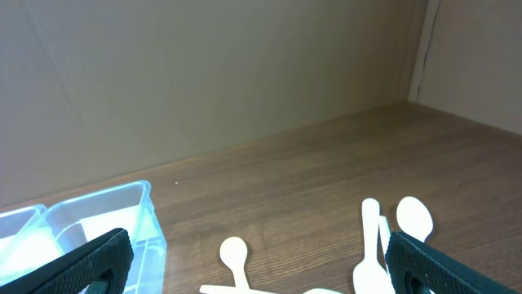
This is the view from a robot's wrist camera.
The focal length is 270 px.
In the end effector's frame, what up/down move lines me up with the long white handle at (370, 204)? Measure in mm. down 155
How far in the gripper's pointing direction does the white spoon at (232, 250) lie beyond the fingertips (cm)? 18.1
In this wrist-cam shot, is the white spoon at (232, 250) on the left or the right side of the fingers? left
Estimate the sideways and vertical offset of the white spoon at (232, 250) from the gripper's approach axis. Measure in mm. left 34, then down 192
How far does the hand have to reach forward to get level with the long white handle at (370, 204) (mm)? 230
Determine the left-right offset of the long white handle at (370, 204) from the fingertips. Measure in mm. right 155
